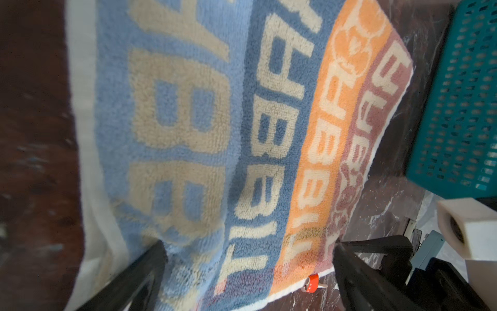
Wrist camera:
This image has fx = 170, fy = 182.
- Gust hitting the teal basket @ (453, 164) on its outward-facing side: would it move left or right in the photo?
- left
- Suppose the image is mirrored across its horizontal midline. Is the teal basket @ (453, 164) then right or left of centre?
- right
